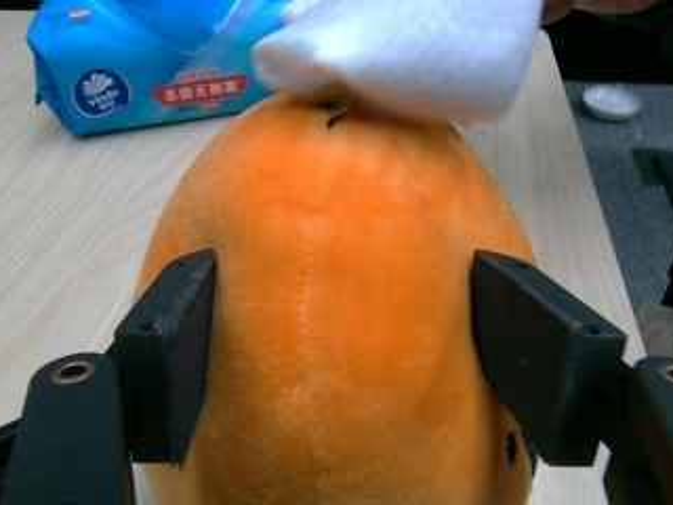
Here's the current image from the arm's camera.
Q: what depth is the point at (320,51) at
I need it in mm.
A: roughly 95 millimeters
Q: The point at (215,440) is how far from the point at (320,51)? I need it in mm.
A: roughly 79 millimeters
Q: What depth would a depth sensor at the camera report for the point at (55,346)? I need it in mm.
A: roughly 188 millimeters
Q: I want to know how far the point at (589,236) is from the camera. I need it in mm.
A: roughly 234 millimeters
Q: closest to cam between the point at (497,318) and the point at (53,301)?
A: the point at (497,318)
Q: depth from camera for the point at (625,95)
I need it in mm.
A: roughly 1446 millimeters
